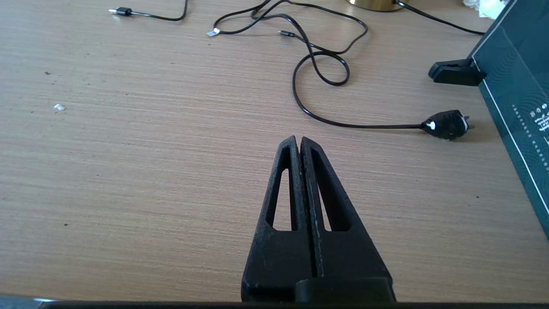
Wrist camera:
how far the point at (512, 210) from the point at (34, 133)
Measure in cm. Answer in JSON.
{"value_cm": 48.8}
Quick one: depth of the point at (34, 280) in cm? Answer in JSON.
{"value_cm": 21.0}
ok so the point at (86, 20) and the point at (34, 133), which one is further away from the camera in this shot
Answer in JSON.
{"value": "point at (86, 20)"}
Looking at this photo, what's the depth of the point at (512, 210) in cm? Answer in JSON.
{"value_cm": 26.8}
